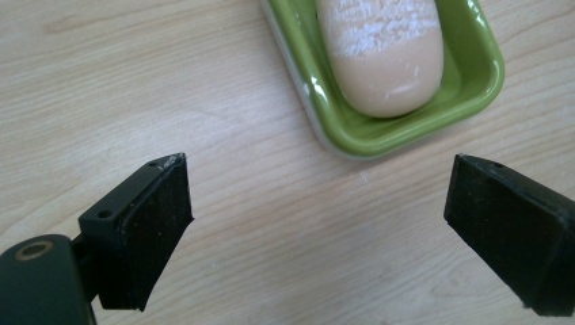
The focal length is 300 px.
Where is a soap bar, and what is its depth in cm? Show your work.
Location: (381, 33)
Edge pixels: (330, 58), (442, 58)
Size in the image = 442 - 330 = 112 px
Actual size ≈ 5.4 cm
Distance from the camera = focal length × actual size / size in the image = 300 × 5.4 / 112 = 14.5 cm
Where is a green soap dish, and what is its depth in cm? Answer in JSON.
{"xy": [362, 137], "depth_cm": 13.5}
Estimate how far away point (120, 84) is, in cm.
17.0
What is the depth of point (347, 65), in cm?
13.9
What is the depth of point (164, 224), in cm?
8.0
